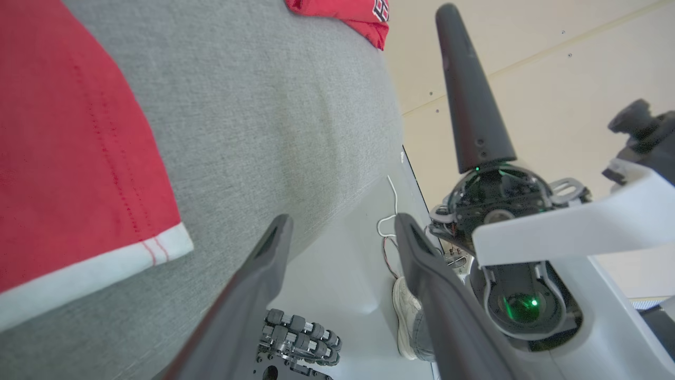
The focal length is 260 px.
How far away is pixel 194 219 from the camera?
0.441 ft

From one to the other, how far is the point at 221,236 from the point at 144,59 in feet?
0.321

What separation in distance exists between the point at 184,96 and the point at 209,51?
3.9 centimetres

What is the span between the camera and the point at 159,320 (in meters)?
0.117

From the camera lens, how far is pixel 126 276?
0.332 feet

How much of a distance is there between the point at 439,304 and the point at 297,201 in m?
0.156

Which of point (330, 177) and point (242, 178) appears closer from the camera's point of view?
point (242, 178)

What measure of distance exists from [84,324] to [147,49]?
0.408 ft

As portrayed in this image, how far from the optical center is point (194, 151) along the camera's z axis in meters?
0.139

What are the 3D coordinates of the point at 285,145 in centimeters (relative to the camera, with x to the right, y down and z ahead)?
(-3.9, -2.8, 20.1)

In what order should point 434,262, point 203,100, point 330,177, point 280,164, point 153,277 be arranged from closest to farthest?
point 434,262
point 153,277
point 203,100
point 280,164
point 330,177

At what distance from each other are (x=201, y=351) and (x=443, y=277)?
6.0 cm

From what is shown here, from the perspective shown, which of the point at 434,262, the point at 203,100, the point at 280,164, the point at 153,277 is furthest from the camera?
the point at 280,164

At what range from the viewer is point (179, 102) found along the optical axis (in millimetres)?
135

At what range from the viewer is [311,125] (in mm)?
231

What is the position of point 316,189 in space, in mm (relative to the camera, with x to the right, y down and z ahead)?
(-17, 6, 231)

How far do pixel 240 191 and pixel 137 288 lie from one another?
0.070m

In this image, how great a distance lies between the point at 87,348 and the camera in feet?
0.304

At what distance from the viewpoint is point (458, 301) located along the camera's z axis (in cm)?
6.2

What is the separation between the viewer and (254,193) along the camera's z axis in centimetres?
17.0

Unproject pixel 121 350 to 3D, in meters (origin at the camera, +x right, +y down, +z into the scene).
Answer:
(-0.089, 0.070, 0.103)

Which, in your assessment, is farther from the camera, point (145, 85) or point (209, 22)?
point (209, 22)

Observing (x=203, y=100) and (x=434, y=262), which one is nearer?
(x=434, y=262)
